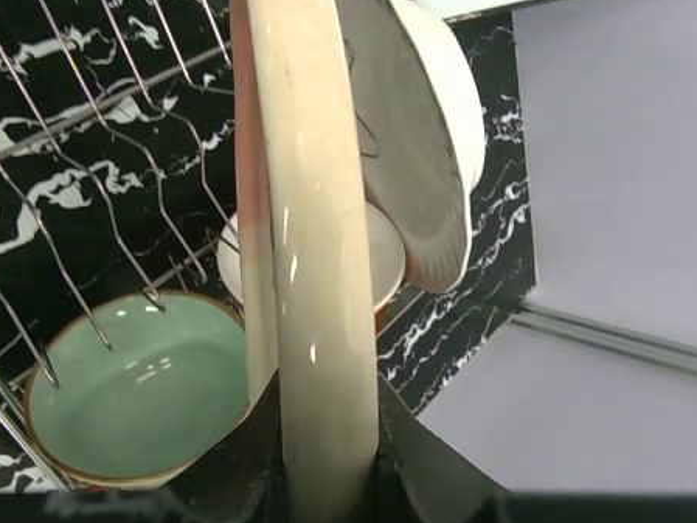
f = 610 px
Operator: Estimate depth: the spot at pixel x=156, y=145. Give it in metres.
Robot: about 0.370 metres
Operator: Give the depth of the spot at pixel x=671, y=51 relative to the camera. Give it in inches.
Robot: about 22.3 inches
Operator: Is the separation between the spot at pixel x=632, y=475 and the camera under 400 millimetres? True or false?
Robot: false
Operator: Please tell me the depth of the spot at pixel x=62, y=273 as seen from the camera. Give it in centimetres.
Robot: about 34.5 centimetres
